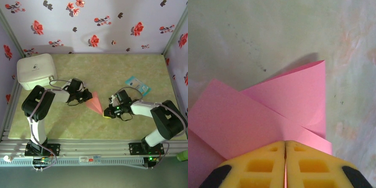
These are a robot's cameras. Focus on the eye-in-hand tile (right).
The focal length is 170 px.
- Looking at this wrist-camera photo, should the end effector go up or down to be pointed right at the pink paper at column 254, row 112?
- up
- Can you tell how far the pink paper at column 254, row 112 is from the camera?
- around 7.6 cm
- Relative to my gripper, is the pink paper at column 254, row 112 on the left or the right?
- left
